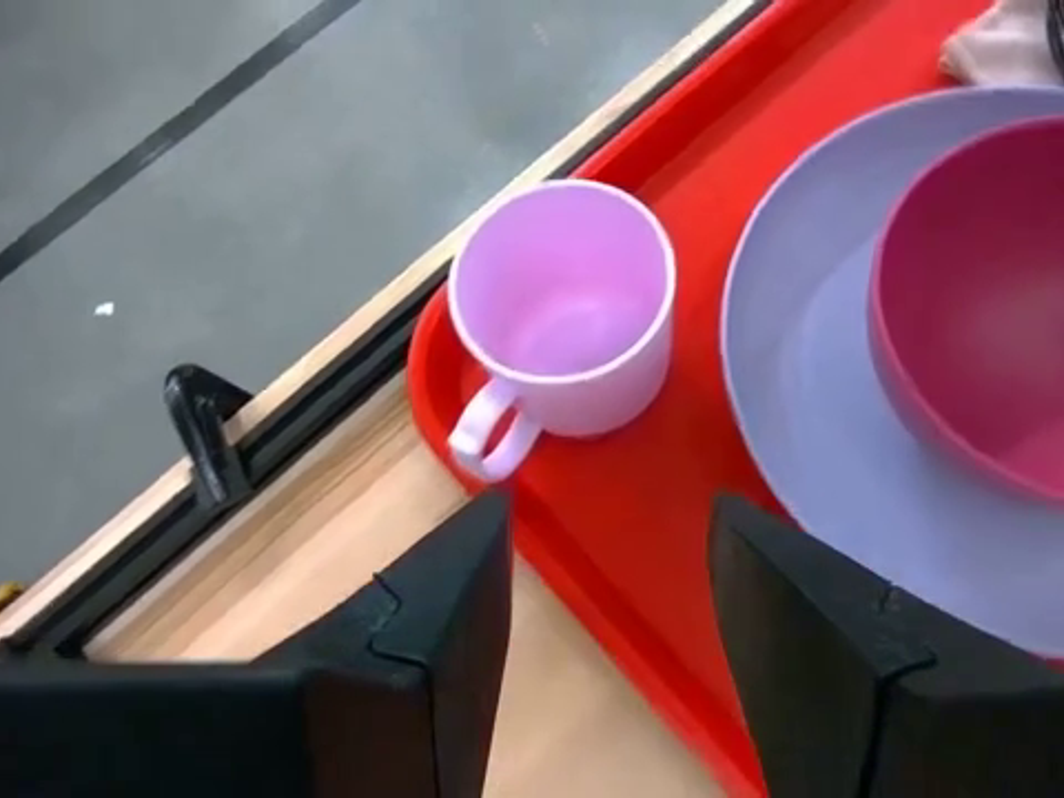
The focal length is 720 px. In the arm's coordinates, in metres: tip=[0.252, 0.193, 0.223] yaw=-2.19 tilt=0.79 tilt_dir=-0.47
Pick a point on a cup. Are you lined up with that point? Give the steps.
Cup: at (561, 280)
Spot straight below the gripper: (657, 655)
Offset right in the image ~ -0.034 m
Offset up in the image ~ 0.163 m
Image right, in the arm's axes = (cos(yaw), sin(yaw)) = (cos(-2.19), sin(-2.19)) = (-0.580, -0.814)
Image up, in the arm's axes = (-sin(yaw), cos(yaw)) = (0.814, -0.580)
Move = offset right * image right + offset up * image up = -0.034 * (-0.580, -0.814) + 0.163 * (0.814, -0.580) = (0.152, -0.067) m
Target = tip + move = (0.252, 0.193) + (0.152, -0.067) = (0.404, 0.126) m
Length of the move = sqrt(0.152**2 + (-0.067)**2) = 0.166 m
Lined up (within 0.02 m)? 0.166 >= 0.02, so no
